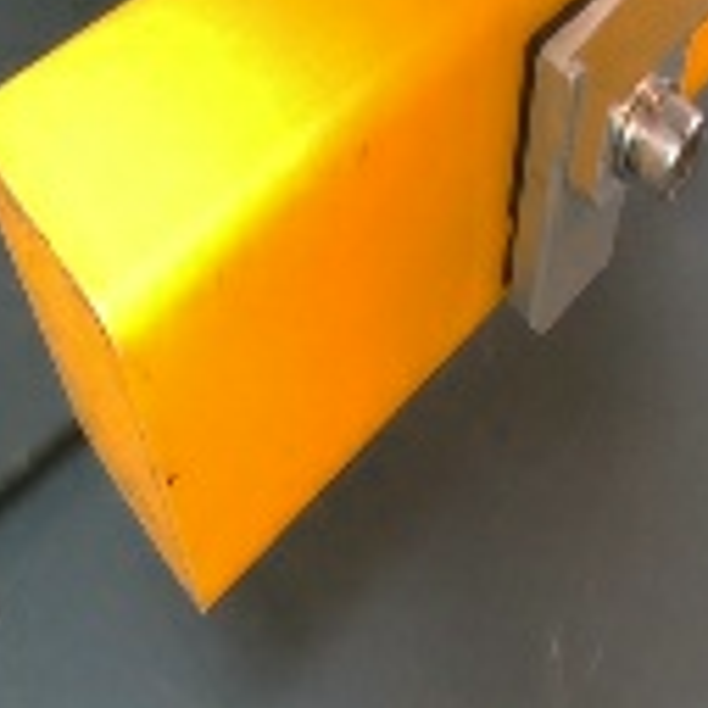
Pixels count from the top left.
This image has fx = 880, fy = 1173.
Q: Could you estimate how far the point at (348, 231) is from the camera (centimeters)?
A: 10.8 centimeters
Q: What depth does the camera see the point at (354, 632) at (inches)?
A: 6.4 inches
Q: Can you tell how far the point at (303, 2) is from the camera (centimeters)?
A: 11.0 centimeters
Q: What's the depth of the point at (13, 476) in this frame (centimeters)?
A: 17.5 centimeters
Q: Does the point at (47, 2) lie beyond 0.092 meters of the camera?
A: Yes
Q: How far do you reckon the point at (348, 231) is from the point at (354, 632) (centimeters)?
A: 7.5 centimeters
